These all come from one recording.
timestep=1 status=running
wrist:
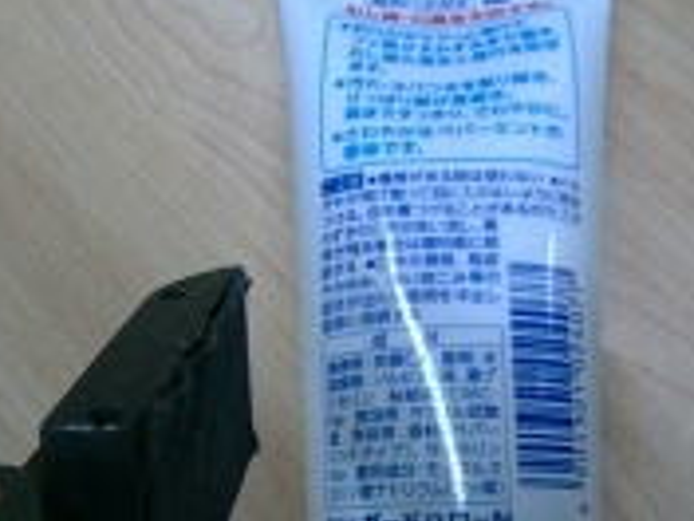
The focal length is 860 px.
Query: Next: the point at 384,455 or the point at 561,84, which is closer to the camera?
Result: The point at 384,455
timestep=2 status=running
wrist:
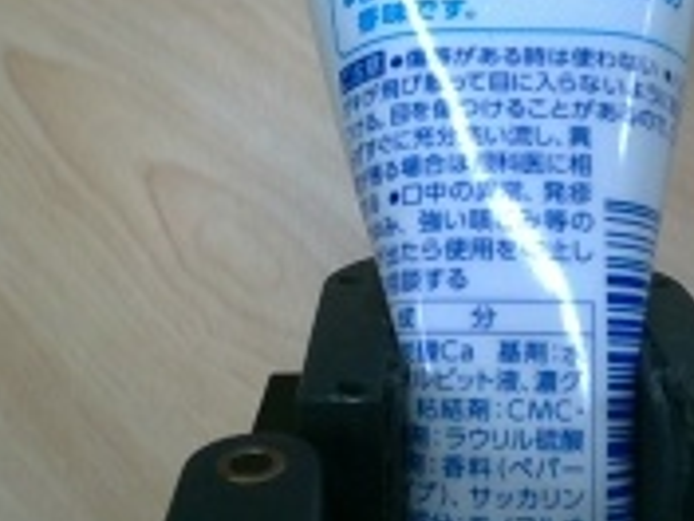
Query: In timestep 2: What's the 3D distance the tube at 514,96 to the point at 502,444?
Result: 0.033 m
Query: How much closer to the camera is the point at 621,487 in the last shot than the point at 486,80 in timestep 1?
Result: 0.057 m
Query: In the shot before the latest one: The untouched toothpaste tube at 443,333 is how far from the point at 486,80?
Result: 0.044 m
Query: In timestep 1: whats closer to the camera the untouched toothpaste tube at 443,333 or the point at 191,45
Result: The untouched toothpaste tube at 443,333
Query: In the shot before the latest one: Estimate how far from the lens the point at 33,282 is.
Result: 0.158 m
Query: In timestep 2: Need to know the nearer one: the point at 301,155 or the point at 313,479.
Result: The point at 313,479
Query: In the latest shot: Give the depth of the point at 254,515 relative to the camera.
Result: 0.065 m
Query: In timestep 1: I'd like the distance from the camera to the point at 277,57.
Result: 0.161 m
